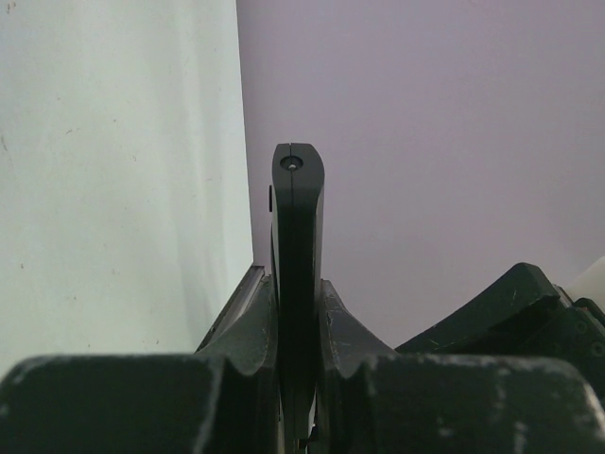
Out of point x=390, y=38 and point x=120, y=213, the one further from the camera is point x=390, y=38.
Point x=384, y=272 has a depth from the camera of 78.8 centimeters.
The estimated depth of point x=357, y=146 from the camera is 72.5 centimeters.
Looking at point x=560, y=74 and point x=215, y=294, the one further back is point x=560, y=74.
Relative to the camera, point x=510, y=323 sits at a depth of 17.2 centimeters.
